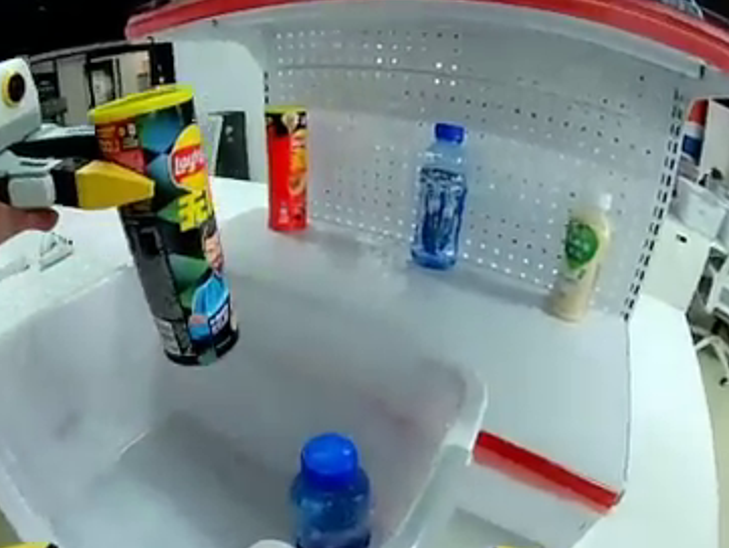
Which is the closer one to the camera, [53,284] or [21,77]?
[21,77]

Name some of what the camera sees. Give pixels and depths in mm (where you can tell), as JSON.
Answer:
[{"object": "water bottle", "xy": [435, 195]}, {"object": "counter shelf", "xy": [560, 348], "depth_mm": 478}, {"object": "pale drink bottle", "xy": [580, 265], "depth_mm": 503}, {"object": "red chip can", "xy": [285, 166], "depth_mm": 660}, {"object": "blue-capped bottle", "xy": [332, 510], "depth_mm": 261}]

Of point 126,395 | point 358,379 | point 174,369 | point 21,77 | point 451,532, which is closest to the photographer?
point 21,77

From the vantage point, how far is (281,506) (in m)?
0.422

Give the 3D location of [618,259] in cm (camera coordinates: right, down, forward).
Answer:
(38.2, -3.8, 55.6)

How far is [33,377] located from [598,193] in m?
0.692

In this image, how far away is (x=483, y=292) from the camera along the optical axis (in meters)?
0.582

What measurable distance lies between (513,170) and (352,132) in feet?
0.900

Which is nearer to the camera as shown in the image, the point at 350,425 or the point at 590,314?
the point at 350,425

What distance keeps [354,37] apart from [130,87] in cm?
695.3

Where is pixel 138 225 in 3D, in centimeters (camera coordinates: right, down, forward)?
(-14.0, -3.5, 24.2)

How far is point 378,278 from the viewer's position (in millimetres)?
591

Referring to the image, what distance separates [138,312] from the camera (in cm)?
45.6

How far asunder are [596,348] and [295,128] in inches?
20.91

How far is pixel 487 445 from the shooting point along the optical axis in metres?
0.343

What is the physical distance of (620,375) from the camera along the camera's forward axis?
444 millimetres

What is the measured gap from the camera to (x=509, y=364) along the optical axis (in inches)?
17.39

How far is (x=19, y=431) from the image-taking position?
311 mm
